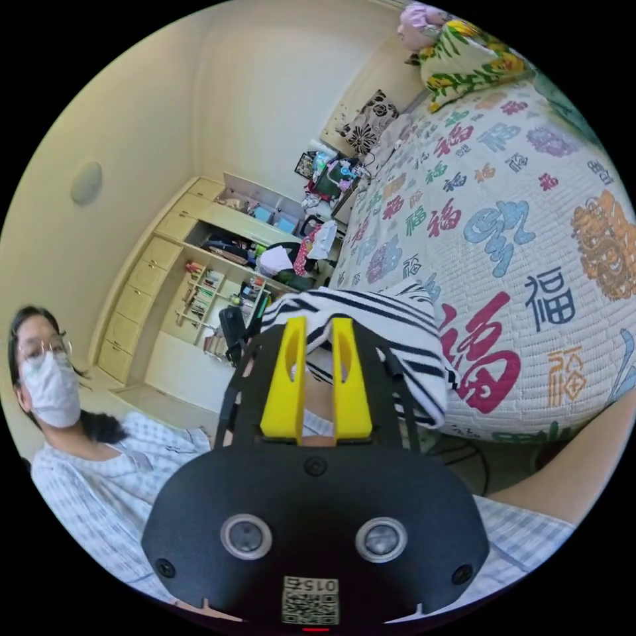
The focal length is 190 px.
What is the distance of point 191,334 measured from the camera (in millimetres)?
2388

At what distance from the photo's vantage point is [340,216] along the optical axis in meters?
1.884

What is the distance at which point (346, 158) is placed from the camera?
1501 millimetres

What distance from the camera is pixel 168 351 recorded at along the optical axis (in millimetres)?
2208

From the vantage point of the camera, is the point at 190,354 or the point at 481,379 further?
the point at 190,354

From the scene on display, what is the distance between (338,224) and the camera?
201.4 cm

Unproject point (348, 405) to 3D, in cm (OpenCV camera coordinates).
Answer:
(1.2, 3.2, 6.7)

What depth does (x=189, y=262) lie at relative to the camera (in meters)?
2.364

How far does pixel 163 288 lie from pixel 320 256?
86.52 inches

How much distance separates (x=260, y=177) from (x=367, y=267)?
257.2 centimetres

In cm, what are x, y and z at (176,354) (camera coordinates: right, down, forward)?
(-207.1, 47.8, 224.3)

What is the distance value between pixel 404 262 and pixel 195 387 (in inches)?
114.62

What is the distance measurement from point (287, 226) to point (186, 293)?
1.910 metres

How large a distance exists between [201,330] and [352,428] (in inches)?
114.78

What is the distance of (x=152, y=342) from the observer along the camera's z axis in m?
2.073

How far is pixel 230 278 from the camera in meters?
2.663

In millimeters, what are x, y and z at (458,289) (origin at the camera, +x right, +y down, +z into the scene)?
(248, -57, 269)

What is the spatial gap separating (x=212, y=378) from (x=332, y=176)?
296.9 centimetres

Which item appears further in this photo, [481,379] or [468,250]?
[468,250]

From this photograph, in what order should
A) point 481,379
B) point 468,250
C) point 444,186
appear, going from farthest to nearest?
point 444,186 → point 468,250 → point 481,379

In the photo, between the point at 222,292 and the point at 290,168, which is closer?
the point at 290,168

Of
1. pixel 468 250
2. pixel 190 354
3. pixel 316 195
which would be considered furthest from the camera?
pixel 190 354

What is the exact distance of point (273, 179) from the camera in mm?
2137
